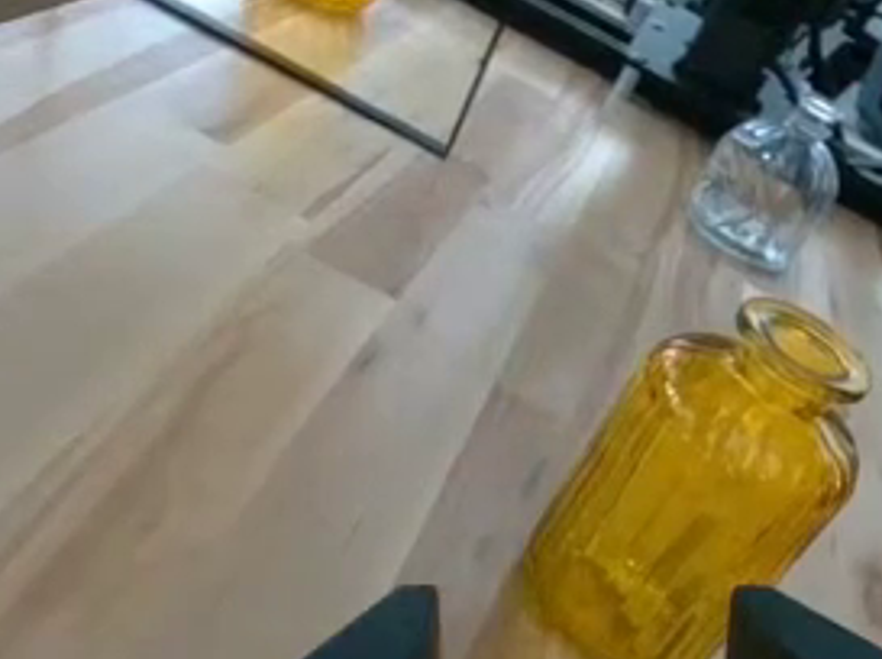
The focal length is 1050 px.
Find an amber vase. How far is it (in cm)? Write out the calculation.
Pixel: (709, 486)
Edges: (579, 645), (825, 325)
Span in the image = sqrt((825 - 579)^2 + (645 - 325)^2) = 404 px
Real span: about 10.3 cm
Distance = focal length * real span / span in the image = 1050 * 10.3 / 404 = 26.8 cm
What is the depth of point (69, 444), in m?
0.259
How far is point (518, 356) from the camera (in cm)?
37.8
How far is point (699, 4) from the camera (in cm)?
71.9
